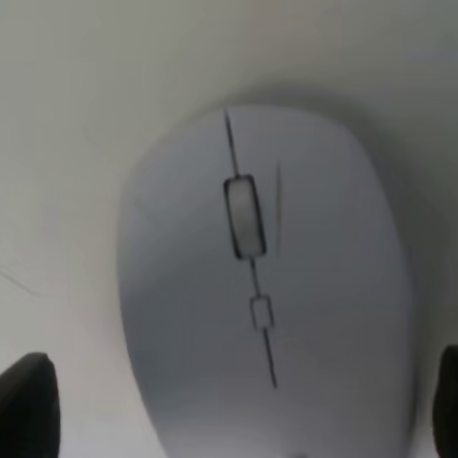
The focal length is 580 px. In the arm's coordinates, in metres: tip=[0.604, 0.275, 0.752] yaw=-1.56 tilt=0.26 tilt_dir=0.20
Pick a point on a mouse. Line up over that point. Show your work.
Mouse: pixel (262, 286)
Going straight down, the gripper lands at: (239, 373)
Offset right in the image: about 0.004 m
Offset up in the image: about 0.019 m
Image right, in the arm's axes = (cos(yaw), sin(yaw)) = (cos(-1.56), sin(-1.56)) = (0.011, -1.000)
Image up, in the arm's axes = (-sin(yaw), cos(yaw)) = (1.000, 0.011)
Move = offset right * image right + offset up * image up = 0.004 * (0.011, -1.000) + 0.019 * (1.000, 0.011) = (0.019, -0.004) m
New position = tip + move = (0.604, 0.275) + (0.019, -0.004) = (0.623, 0.271) m
Distance to move = sqrt(0.019^2 + (-0.004)^2) = 0.019 m
Lined up already (within 0.02 m)? 0.019 < 0.02, so yes
